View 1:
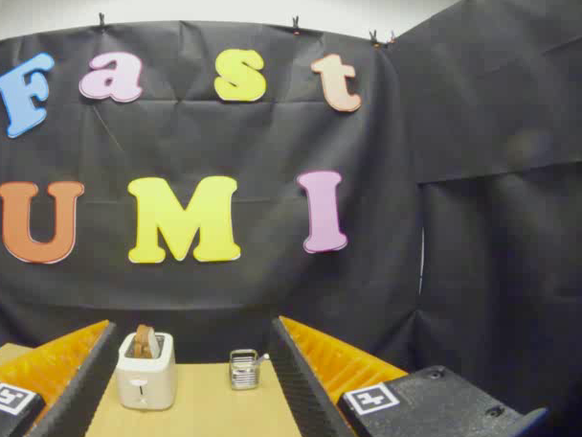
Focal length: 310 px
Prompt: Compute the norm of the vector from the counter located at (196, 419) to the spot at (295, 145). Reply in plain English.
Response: The real-world distance between the counter located at (196, 419) and the spot at (295, 145) is approximately 96.4 cm.

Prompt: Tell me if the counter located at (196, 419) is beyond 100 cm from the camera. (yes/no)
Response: No.

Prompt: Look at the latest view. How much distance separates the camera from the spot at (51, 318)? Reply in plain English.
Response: Seen from the camera, the spot at (51, 318) lies at a depth of 73.5 cm.

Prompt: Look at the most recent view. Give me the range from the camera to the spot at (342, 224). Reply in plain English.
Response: The distance between the camera and the spot at (342, 224) comes out to 108.9 cm.

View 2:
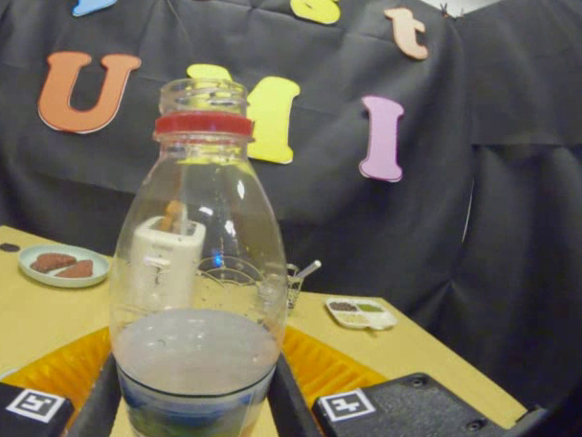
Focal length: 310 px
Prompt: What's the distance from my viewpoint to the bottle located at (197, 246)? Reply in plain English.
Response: Measured from the camera, the bottle located at (197, 246) is 8.6 cm away.

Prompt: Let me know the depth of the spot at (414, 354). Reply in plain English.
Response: The camera is separated from the spot at (414, 354) by 53.8 cm.

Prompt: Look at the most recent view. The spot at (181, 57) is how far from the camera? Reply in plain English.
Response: The distance between the lens and the spot at (181, 57) is 76.6 cm.

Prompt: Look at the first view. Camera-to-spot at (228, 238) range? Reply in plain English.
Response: The spot at (228, 238) has a depth from the camera of 95.0 cm.

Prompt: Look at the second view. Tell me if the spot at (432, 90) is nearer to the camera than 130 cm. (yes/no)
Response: Yes.

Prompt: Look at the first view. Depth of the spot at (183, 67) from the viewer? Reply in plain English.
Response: The distance between the lens and the spot at (183, 67) is 93.3 cm.

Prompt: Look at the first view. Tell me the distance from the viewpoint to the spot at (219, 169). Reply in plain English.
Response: The spot at (219, 169) sits 96.4 cm from the camera.

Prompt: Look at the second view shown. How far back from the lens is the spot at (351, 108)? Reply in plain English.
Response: From where the picture was taken, the spot at (351, 108) is about 92.4 cm away.

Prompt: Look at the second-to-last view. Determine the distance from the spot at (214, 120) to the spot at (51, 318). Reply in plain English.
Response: A string stretched from the spot at (214, 120) to the spot at (51, 318) would measure 93.1 cm.

